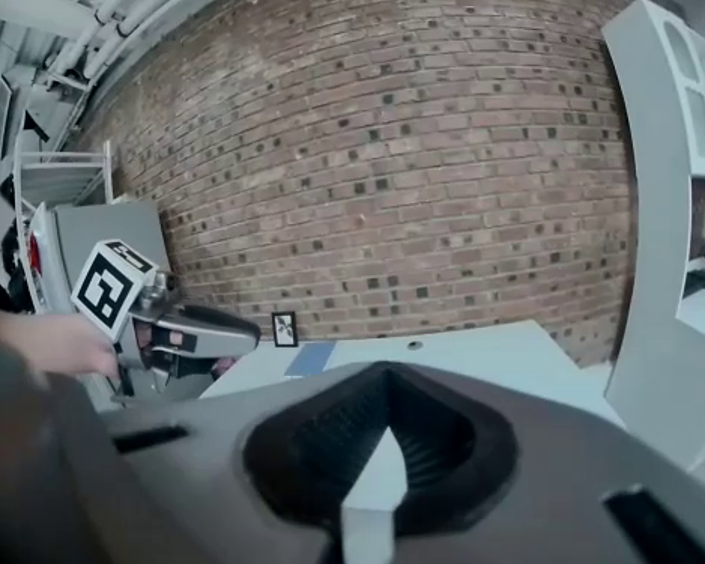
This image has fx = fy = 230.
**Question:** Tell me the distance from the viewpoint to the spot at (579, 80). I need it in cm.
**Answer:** about 38.0 centimetres

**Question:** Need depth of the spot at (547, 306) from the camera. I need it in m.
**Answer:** about 0.705 metres

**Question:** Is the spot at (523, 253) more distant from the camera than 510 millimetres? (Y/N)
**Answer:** Y

